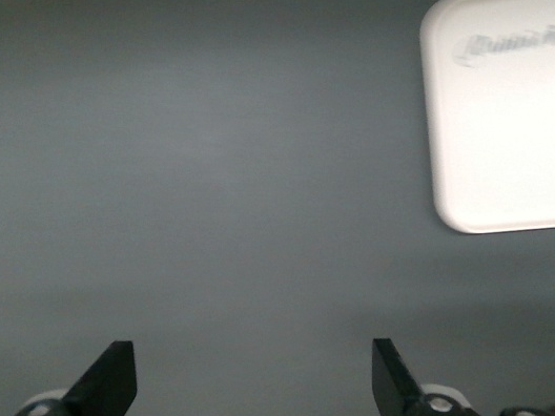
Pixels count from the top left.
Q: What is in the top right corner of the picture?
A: It is a pale, flat object with rounded corners and faint grey lettering, only partly in view.
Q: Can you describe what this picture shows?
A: A plain grey surface is seen with a white, round-cornered object partly in view at the upper right and two black gripper fingers at the bottom edge.
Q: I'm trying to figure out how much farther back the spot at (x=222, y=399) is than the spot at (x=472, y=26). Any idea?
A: 3.1 in.
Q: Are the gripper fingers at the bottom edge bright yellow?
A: No, the gripper fingers at the bottom edge are black.
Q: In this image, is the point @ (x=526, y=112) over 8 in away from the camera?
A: Yes.
